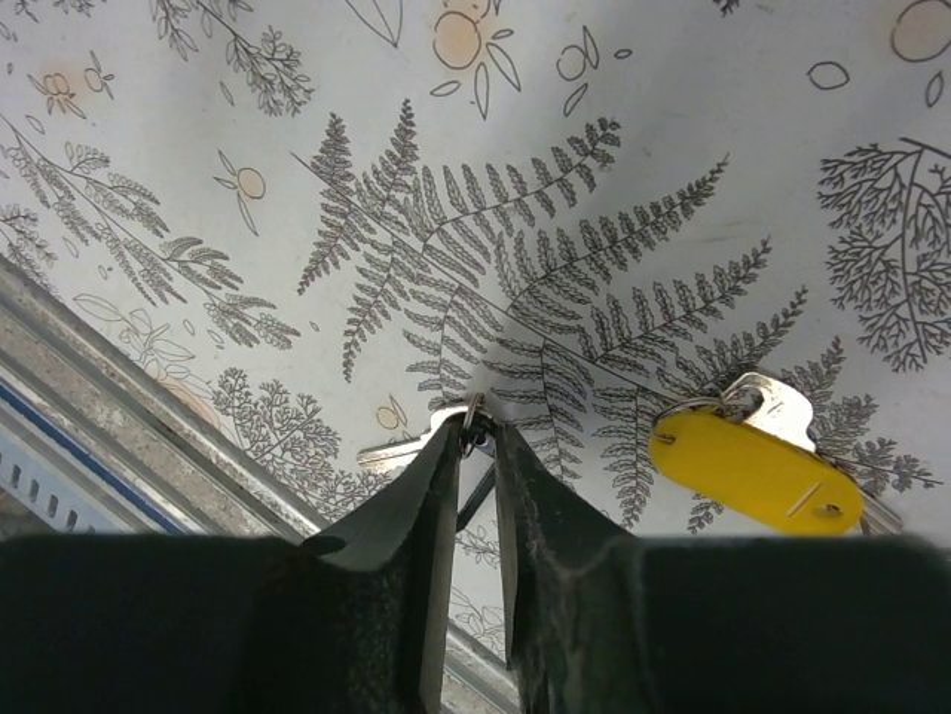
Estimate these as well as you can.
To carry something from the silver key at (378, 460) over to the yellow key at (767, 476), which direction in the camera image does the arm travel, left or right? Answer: right
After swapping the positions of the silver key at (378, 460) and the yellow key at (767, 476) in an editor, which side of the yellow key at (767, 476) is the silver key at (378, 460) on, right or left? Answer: right
